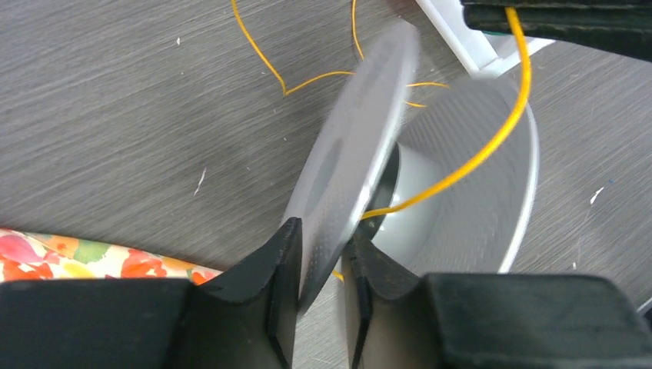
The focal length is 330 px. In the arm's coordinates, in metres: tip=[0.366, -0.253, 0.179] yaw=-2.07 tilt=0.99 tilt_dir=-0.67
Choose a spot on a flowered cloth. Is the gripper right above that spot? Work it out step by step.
Flowered cloth: pixel (39, 257)
Where the gripper would land: (320, 226)
Error right in the image ≈ -0.178 m
Error up in the image ≈ -0.024 m
Image right, in the arm's axes = (cos(yaw), sin(yaw)) = (cos(-2.07), sin(-2.07)) = (-0.479, -0.878)
Image up, in the arm's axes = (-sin(yaw), cos(yaw)) = (0.878, -0.479)
Move = error right · image right + error up · image up = -0.178 · (-0.479, -0.878) + (-0.024) · (0.878, -0.479) = (0.064, 0.168) m
New position = tip + move = (0.366, -0.253) + (0.064, 0.168) = (0.430, -0.085) m
Distance to move = √(0.064² + 0.168²) = 0.180 m
Lined up (within 0.02 m)? 0.180 ≥ 0.02, so no
